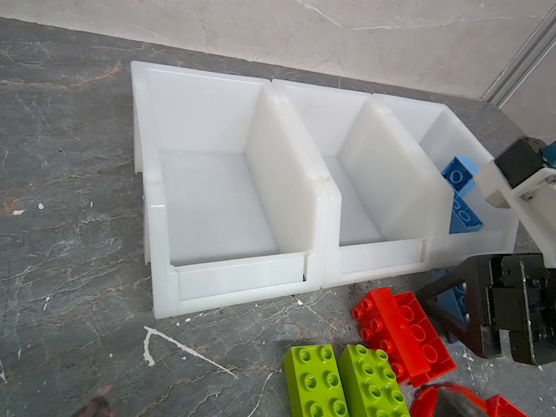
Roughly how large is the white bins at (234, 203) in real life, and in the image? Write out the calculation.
Actual size ≈ 18.3 cm
Endpoints: (220, 74), (246, 301)
Size in pixels = sqrt((246 - 220)^2 + (301 - 74)^2) = 228 px
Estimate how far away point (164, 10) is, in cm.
43.9
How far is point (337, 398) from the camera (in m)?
0.21
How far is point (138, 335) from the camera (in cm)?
21.7
